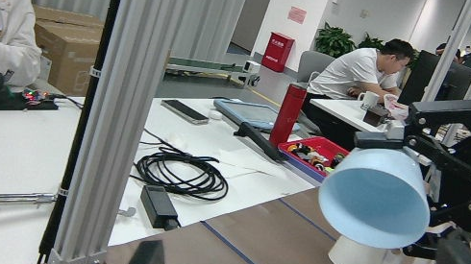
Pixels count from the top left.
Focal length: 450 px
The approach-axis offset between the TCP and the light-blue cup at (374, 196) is 9.6 inches.
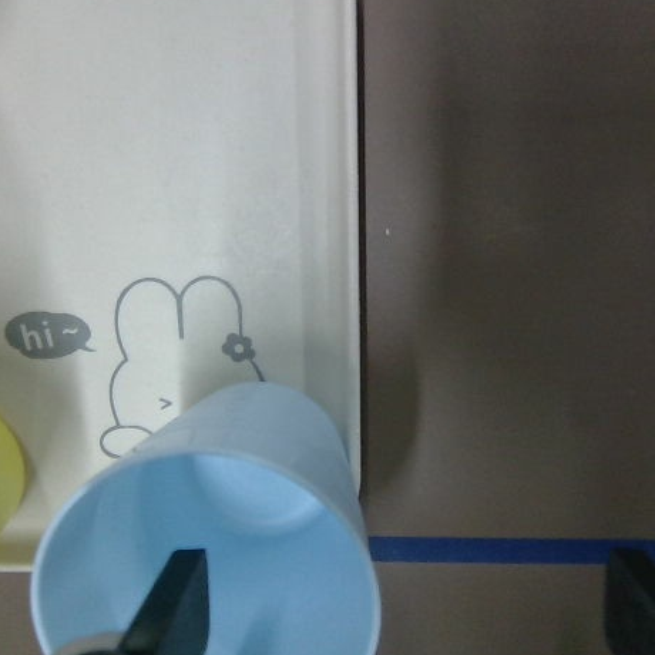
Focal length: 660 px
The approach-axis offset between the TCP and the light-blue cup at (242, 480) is 2.6 inches.
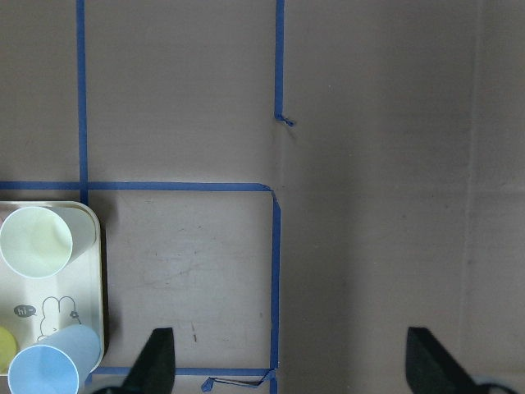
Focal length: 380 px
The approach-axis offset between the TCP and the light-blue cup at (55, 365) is 11.1 inches.
